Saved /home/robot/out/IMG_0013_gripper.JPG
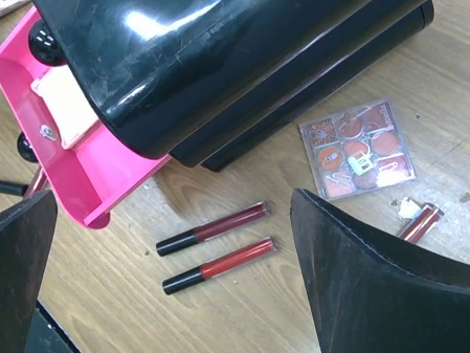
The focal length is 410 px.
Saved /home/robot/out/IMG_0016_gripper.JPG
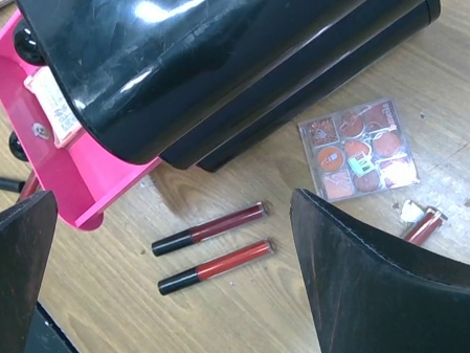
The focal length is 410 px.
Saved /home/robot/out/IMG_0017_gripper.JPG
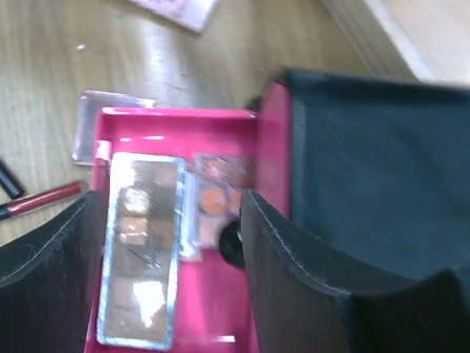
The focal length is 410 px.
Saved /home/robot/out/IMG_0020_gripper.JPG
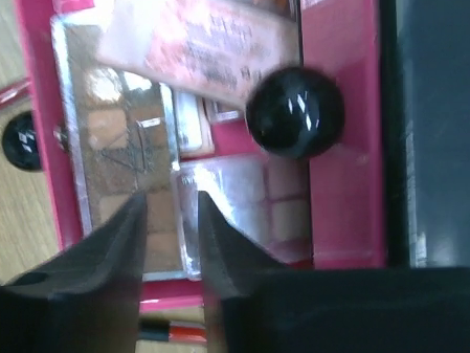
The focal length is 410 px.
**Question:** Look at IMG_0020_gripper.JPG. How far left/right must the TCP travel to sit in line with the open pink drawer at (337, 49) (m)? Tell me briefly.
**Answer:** Close to 0.051m right.

